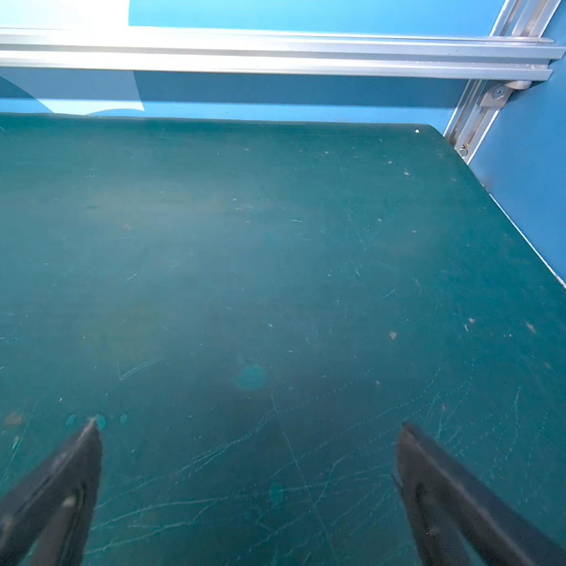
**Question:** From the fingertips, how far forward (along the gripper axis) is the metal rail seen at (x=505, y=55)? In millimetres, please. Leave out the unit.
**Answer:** 330

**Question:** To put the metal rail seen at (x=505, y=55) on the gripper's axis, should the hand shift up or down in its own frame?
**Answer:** up

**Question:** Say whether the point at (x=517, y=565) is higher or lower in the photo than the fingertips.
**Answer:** lower

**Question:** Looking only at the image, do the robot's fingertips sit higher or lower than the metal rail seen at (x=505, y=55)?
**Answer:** lower

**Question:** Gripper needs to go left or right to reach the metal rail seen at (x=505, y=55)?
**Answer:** right

